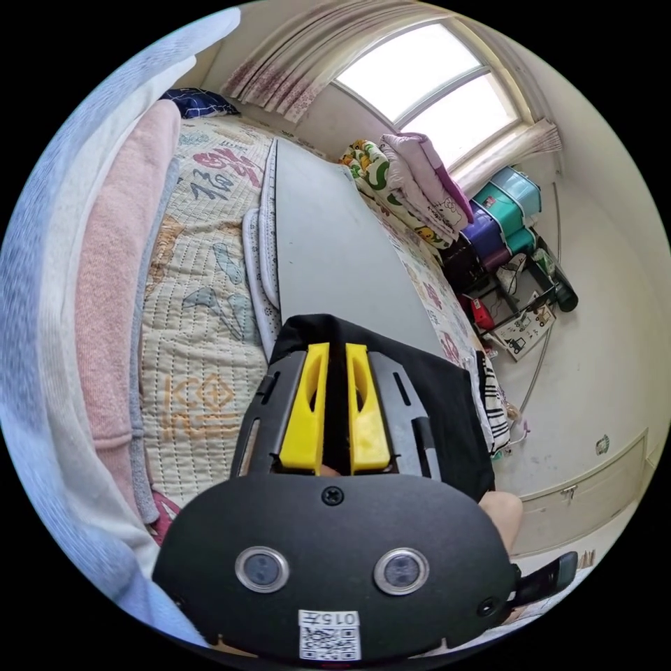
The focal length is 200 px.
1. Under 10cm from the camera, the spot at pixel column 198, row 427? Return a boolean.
False
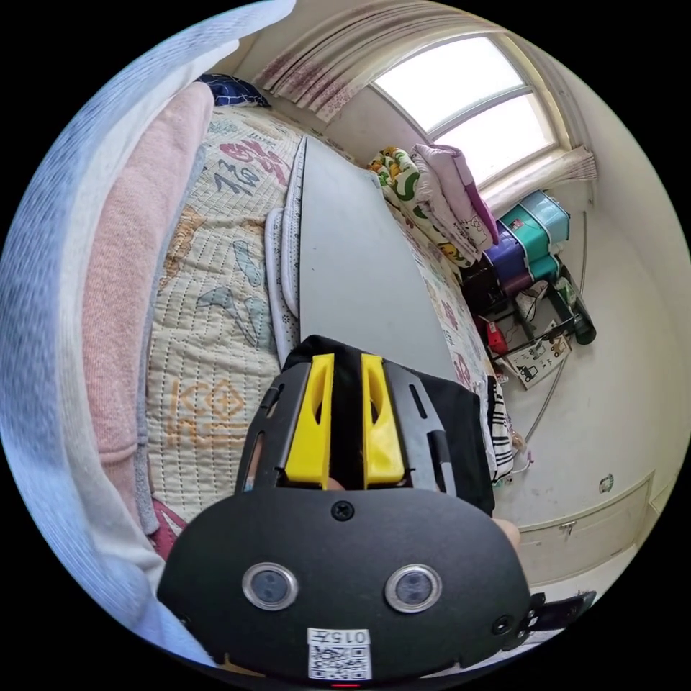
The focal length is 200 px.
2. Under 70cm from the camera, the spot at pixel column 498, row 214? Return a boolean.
False
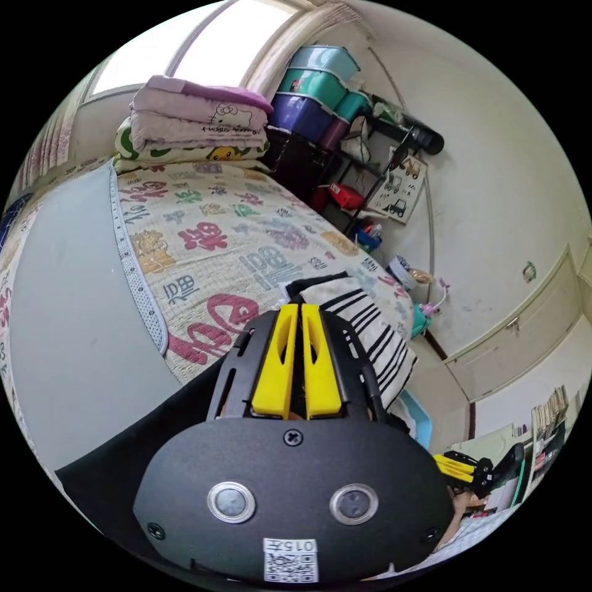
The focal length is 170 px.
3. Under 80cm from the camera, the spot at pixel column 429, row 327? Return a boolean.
False
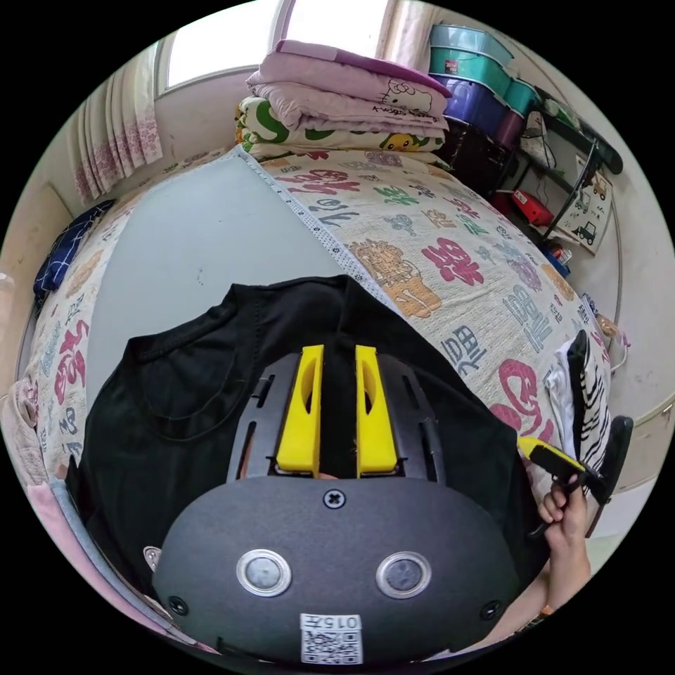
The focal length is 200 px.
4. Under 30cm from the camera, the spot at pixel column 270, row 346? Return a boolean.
True
